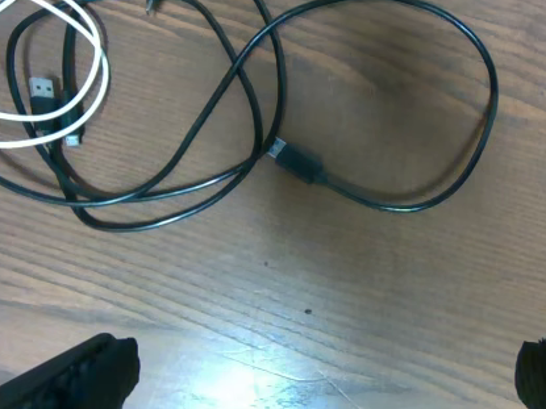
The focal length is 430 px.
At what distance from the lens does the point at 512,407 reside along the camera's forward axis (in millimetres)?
244

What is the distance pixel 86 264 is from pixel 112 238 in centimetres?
2.2

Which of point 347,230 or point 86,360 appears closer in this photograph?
point 86,360

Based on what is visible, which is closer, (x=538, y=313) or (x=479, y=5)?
(x=538, y=313)

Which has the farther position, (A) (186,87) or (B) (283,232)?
(A) (186,87)

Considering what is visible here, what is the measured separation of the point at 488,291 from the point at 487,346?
0.113 ft

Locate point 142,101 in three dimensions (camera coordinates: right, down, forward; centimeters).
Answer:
(-8.4, -6.7, 29.5)

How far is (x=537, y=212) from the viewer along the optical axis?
0.850 ft

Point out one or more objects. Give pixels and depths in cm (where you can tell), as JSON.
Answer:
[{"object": "small black plug", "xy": [297, 165], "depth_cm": 27.4}, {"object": "black cable", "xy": [380, 207]}]

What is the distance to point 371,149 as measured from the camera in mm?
276

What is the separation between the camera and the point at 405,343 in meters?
0.256

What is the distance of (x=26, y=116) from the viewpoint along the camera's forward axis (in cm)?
27.6

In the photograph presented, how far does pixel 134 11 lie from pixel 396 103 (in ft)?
0.617

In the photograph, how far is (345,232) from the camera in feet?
0.884

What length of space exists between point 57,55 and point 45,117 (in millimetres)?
52

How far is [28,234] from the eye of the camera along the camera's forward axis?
0.288m

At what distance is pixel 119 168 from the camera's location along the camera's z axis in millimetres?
289

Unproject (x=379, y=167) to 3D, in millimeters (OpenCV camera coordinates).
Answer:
(70, -24, 273)
